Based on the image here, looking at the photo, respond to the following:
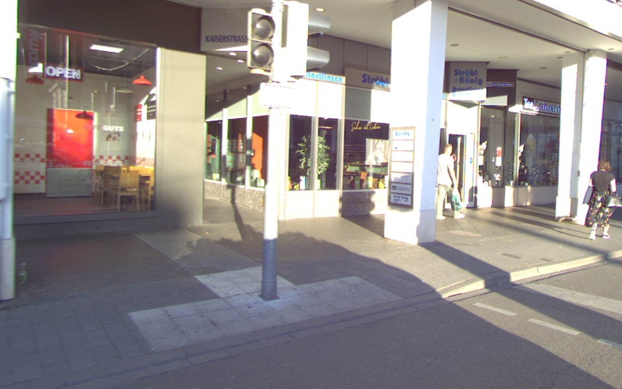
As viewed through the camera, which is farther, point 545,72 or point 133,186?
point 545,72

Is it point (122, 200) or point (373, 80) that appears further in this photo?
point (373, 80)

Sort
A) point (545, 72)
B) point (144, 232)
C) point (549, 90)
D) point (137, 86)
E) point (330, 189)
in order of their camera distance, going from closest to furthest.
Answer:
point (144, 232)
point (330, 189)
point (137, 86)
point (545, 72)
point (549, 90)

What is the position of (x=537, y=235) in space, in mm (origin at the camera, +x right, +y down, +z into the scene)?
(4479, 792, 8986)

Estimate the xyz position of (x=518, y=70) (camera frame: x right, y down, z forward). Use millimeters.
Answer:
(6265, -3593, 13439)

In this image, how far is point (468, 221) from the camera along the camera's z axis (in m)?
10.6

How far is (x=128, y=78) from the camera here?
12982 mm

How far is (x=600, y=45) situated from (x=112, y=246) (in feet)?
36.6

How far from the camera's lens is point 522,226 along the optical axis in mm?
10105

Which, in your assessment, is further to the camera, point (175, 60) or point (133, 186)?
point (133, 186)

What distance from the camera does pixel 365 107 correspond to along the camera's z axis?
11461 millimetres

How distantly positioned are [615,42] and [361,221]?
727 centimetres

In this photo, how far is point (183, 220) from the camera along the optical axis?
30.3 ft

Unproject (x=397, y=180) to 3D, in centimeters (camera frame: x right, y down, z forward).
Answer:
(154, -23, 815)

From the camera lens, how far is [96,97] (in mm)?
12619

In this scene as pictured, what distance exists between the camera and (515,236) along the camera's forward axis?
8725 millimetres

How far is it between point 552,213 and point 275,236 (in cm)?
863

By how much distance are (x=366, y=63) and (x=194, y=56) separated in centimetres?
429

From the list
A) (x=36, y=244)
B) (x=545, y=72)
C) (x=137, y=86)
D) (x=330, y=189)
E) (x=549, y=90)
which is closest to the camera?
(x=36, y=244)

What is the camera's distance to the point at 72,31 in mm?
7995

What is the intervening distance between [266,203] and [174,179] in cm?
248

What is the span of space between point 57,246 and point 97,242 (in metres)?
0.58

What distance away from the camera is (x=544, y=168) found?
69.5 ft
